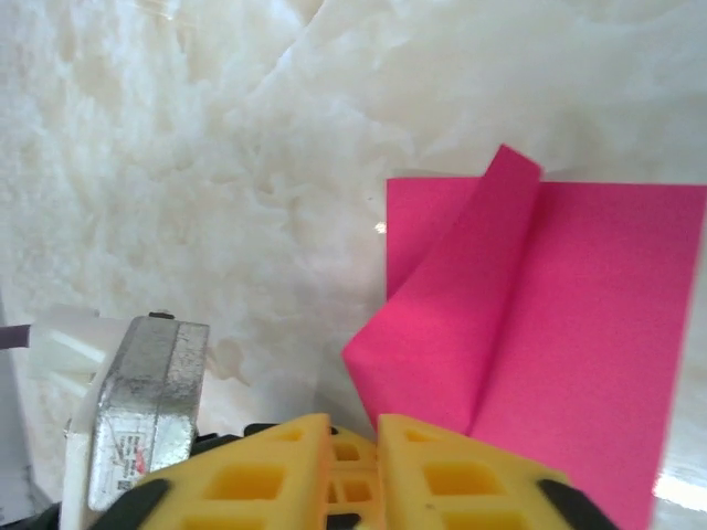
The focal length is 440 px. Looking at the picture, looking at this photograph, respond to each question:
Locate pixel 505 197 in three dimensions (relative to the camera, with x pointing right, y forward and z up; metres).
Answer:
(0.044, 0.126, 0.021)

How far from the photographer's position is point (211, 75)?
21.9cm

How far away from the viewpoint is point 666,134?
0.111 meters

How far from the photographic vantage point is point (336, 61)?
0.170 meters

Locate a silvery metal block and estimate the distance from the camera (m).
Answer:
(149, 398), 0.102 m

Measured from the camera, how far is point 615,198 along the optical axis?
0.120 metres

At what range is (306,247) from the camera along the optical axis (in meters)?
0.197

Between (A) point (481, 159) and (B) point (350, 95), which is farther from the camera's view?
(B) point (350, 95)

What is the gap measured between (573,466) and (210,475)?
0.121 metres

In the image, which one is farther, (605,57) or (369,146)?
(369,146)

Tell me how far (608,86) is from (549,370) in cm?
8.5

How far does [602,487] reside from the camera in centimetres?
13.3

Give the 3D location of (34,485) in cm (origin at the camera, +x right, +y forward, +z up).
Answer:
(-43.5, 58.6, -29.4)

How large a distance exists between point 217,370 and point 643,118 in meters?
0.237

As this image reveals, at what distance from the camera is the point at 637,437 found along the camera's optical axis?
12.5cm

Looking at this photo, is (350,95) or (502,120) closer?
(502,120)

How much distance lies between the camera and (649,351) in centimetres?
12.0

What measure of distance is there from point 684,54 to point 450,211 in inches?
2.89
